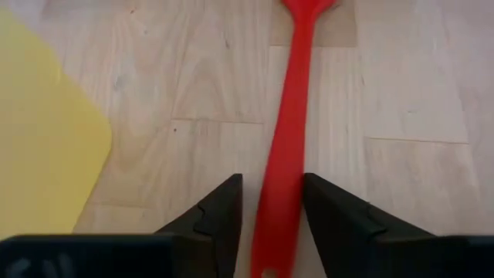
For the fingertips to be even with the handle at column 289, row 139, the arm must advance 1.1 centimeters.
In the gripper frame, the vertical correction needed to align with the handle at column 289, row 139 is 1.7 centimeters up.
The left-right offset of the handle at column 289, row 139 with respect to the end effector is 0.8 centimeters right.
